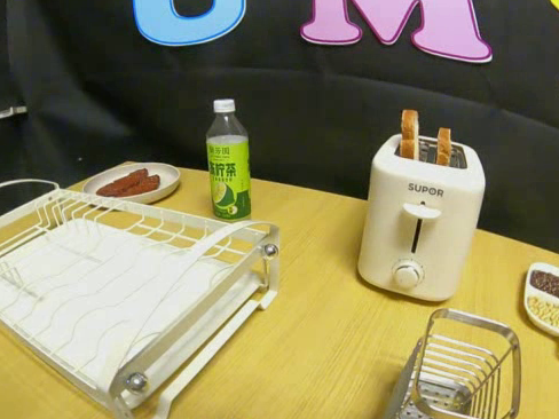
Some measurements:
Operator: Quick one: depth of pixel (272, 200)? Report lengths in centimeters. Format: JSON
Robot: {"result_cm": 67.2}
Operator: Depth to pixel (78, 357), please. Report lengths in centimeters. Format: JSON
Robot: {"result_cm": 28.8}
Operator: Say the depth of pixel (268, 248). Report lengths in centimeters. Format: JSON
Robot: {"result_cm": 36.4}
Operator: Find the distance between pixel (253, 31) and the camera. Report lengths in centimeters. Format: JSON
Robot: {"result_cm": 67.2}
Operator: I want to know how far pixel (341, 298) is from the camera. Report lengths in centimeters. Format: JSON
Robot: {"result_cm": 41.1}
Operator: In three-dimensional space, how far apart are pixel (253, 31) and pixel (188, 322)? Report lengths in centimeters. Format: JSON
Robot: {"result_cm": 65.6}
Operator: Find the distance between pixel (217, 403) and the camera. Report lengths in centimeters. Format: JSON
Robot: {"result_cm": 25.8}
